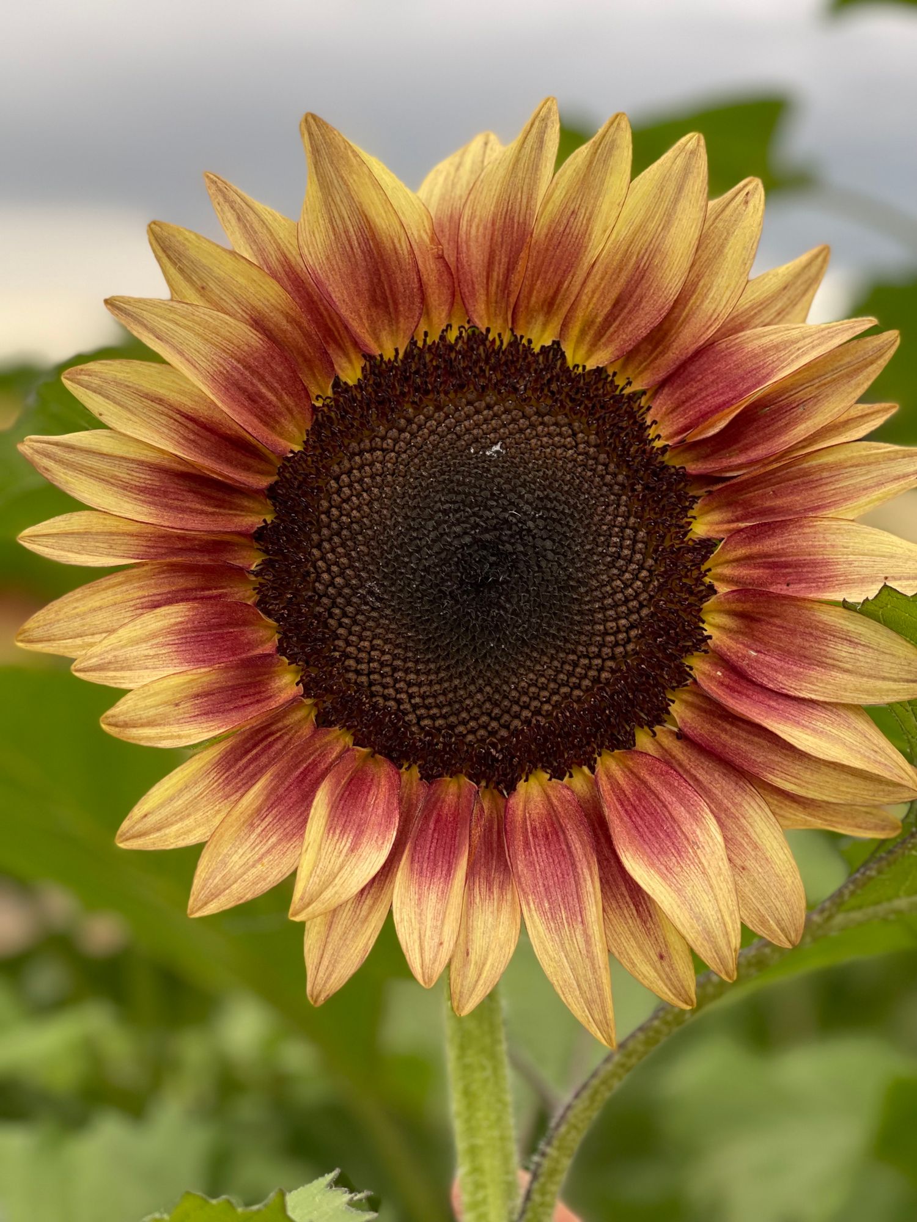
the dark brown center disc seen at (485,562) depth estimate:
32.7 centimetres
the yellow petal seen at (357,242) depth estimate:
31.3 centimetres
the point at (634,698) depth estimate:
33.0 centimetres
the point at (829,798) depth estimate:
31.4 centimetres
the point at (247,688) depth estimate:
32.8 centimetres
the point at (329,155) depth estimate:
30.8 centimetres
